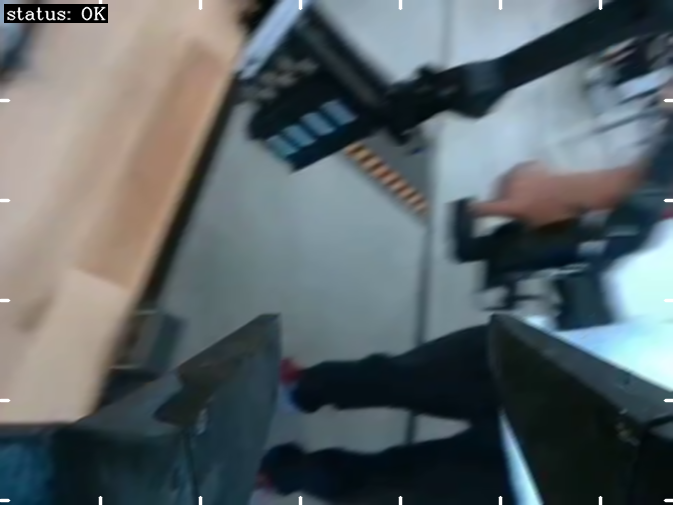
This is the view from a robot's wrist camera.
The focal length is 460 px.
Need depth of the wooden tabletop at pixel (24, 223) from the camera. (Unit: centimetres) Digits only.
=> 32.3
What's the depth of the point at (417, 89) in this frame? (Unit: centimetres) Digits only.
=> 63.2
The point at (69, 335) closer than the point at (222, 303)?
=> Yes
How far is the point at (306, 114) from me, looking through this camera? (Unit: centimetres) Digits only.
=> 66.4
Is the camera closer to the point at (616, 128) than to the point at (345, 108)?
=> No
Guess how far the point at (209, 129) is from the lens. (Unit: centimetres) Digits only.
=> 45.6
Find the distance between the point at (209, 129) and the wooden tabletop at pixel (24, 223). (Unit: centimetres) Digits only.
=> 19.2
